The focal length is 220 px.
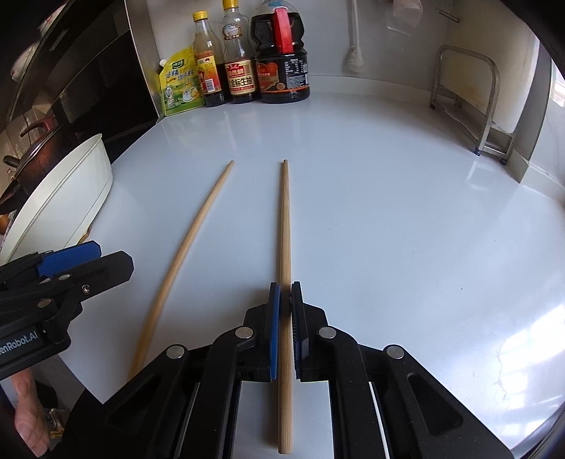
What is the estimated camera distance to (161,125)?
40.7 cm

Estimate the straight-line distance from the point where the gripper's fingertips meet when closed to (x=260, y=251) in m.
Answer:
0.043

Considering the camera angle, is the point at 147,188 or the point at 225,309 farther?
the point at 147,188

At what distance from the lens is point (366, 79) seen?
1.142 feet

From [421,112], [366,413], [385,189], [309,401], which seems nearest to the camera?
[366,413]

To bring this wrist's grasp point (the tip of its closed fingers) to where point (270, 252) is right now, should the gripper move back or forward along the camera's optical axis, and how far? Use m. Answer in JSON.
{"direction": "forward", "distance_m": 0.024}

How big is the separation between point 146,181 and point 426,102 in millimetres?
570

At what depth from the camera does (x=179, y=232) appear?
175 mm

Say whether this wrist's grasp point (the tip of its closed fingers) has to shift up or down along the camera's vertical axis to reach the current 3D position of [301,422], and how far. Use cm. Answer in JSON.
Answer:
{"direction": "down", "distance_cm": 6.0}

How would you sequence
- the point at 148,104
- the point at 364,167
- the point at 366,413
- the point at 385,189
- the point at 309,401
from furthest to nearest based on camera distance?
the point at 148,104 > the point at 364,167 > the point at 385,189 > the point at 309,401 > the point at 366,413

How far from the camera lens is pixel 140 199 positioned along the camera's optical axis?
0.714 feet

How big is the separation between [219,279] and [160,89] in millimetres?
566

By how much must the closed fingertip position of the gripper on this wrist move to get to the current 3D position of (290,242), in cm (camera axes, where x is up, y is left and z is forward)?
(3.6, -0.4, 2.7)

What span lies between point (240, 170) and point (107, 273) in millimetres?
168

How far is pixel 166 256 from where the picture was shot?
16.0 cm

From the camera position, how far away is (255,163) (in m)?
0.225

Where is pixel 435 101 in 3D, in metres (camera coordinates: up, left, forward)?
(0.315, -0.341, 0.321)

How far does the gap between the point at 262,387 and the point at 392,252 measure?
0.122 meters

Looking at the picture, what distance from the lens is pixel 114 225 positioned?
196mm

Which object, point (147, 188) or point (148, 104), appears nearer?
point (147, 188)

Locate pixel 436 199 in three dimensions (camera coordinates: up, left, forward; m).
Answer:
(0.040, -0.147, 0.169)

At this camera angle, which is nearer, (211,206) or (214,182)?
(211,206)

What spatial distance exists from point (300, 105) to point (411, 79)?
0.275m

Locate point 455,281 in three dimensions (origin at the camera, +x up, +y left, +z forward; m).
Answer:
(-0.030, -0.125, 0.120)

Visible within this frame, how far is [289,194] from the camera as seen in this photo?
187 mm

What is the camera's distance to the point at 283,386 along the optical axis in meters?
0.097
